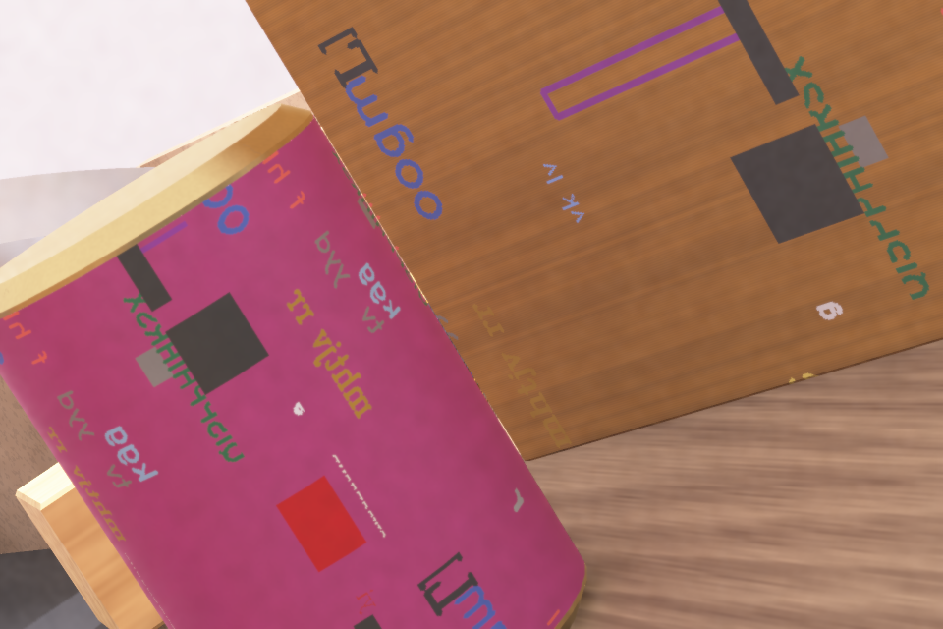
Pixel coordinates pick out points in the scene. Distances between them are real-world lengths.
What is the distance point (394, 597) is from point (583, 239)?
11.9cm

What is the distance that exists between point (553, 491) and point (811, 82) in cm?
11.6

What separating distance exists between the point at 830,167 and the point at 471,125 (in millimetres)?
84

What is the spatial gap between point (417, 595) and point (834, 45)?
133 millimetres

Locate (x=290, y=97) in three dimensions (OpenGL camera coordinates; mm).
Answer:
(-81, 96, -922)

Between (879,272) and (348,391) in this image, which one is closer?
(348,391)

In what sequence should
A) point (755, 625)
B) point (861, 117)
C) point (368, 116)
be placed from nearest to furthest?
point (755, 625) < point (861, 117) < point (368, 116)

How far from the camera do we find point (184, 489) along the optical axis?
0.358 m

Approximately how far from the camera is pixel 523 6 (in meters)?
0.432

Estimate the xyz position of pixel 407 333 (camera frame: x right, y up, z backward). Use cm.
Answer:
(-1.2, -0.3, -37.1)

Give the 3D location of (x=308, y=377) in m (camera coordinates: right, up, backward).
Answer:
(-0.028, -0.011, -0.356)

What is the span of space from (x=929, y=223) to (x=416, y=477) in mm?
117

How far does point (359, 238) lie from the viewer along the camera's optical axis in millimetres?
370

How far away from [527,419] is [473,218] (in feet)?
0.174

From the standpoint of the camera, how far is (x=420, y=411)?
1.206 feet

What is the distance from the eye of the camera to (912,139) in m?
0.398

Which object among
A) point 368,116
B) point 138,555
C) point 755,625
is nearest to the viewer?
point 755,625

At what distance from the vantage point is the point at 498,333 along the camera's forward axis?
1.580 feet

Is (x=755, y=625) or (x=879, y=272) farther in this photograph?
(x=879, y=272)

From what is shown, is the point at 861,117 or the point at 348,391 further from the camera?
the point at 861,117

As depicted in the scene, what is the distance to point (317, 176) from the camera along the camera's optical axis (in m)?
0.367

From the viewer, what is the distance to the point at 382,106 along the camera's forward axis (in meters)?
0.466

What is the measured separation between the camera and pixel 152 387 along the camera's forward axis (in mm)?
352
